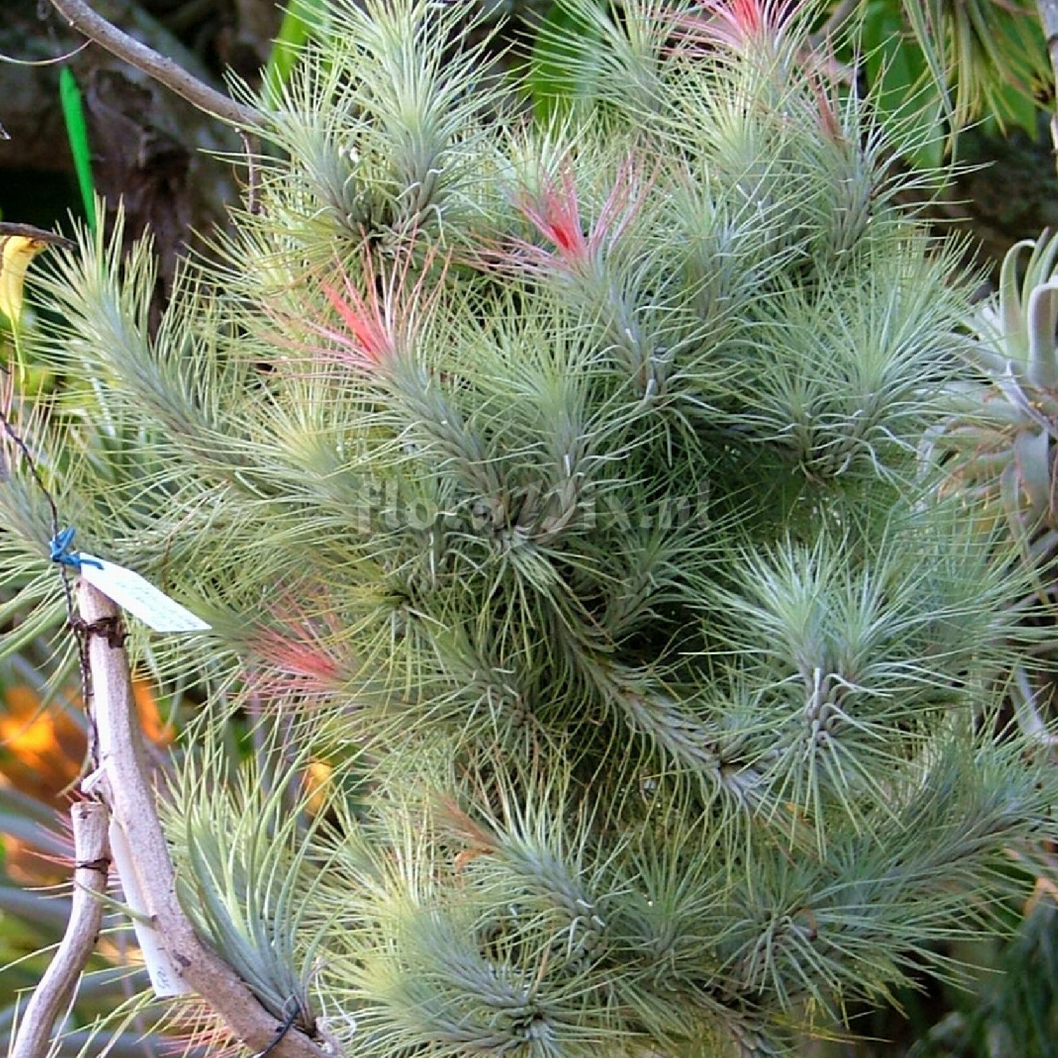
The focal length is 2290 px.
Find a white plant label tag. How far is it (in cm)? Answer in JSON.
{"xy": [143, 928], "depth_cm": 79.2}
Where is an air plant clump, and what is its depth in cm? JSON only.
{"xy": [567, 557], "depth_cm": 88.5}
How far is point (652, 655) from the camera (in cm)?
93.9
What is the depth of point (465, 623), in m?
0.909
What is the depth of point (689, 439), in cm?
91.5
